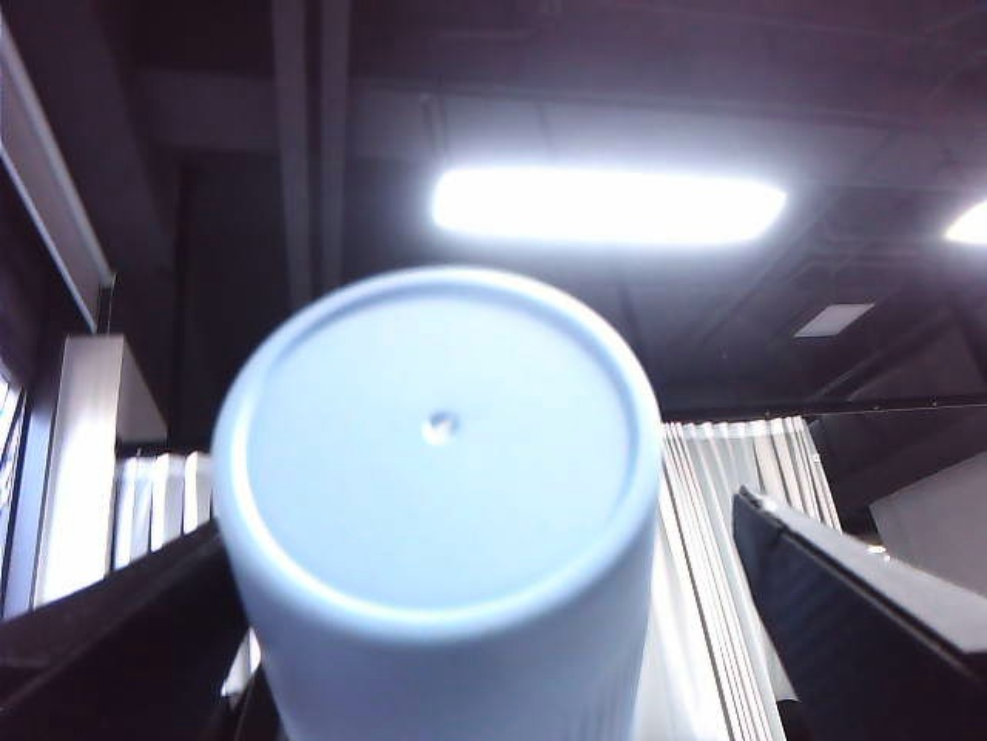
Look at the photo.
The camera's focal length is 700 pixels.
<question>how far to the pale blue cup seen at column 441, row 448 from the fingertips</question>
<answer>49mm.</answer>
